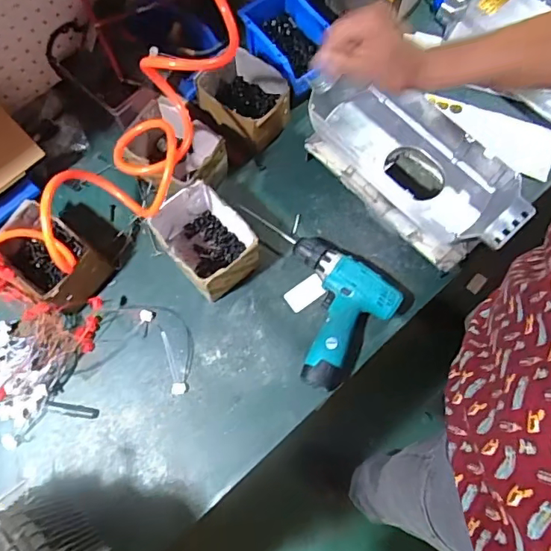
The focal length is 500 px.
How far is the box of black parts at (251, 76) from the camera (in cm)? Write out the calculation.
Edge pixels: (198, 74), (282, 129)
True size ≈ 17.4 cm
Apparent size = √((282 - 198)² + (129 - 74)²) = 100 px
Distance = focal length · true size / apparent size = 500 · 17.4 / 100 = 87.0 cm
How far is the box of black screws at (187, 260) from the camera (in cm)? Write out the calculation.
Edge pixels: (171, 197), (242, 280)
True size ≈ 17.1 cm
Apparent size = √((242 - 171)² + (280 - 197)²) = 109 px
Distance = focal length · true size / apparent size = 500 · 17.1 / 109 = 78.4 cm
